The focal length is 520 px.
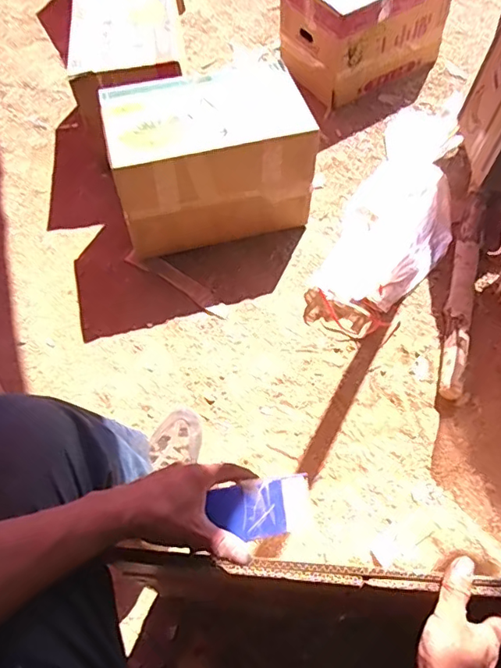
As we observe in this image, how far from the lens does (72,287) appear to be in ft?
3.838

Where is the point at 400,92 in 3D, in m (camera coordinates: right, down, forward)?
(0.441, -0.708, 1.534)

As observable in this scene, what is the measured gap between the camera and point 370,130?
4.745ft

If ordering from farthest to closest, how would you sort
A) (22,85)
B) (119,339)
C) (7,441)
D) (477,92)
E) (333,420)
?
(22,85)
(477,92)
(119,339)
(333,420)
(7,441)

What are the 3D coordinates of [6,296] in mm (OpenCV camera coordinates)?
(-549, -85, 1178)

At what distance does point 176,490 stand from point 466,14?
6.224ft

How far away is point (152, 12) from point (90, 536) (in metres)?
1.274

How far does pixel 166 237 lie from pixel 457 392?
689mm

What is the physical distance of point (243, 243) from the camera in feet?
3.998

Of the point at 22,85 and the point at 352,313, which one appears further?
the point at 22,85

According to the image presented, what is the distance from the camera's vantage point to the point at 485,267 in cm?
119.0

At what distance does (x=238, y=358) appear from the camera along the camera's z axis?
1.079 meters

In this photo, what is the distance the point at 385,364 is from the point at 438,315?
167mm

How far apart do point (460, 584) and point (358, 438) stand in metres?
0.499

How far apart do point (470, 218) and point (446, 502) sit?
62.8 centimetres

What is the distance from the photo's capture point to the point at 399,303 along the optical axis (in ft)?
3.660

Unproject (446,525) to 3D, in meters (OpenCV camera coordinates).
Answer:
(0.339, 0.331, 0.905)

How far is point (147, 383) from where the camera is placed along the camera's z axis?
1.058 meters

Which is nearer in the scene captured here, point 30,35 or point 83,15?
point 83,15

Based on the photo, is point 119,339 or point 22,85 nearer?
point 119,339

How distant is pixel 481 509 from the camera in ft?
3.037

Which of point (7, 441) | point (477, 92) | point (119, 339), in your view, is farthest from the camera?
point (477, 92)

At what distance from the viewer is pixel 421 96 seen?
1518 mm
